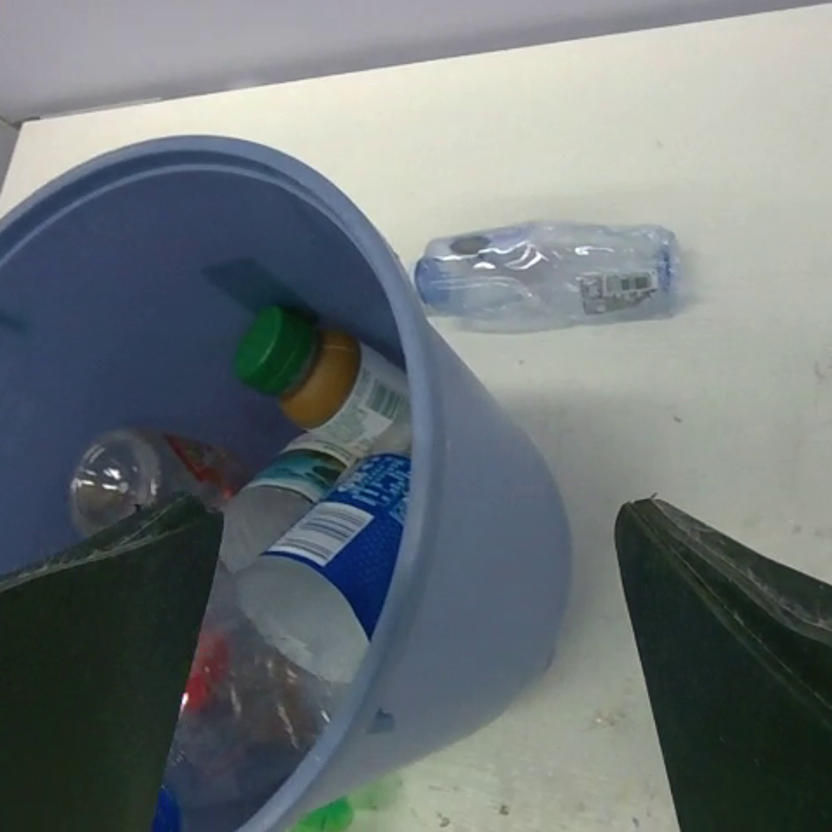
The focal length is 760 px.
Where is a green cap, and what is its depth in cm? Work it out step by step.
Pixel: (279, 342)
Opposite edges: (253, 386), (297, 312)
Apparent size = sqrt((297 - 253)**2 + (386 - 312)**2) = 86 px
Real size ~ 4.0 cm
Distance from the camera = focal length * real size / apparent size = 760 * 4.0 / 86 = 35.3 cm
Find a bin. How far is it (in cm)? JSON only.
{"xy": [75, 337], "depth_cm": 32.3}
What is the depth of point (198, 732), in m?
0.26
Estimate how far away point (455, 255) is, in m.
0.49
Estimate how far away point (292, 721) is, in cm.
26.9
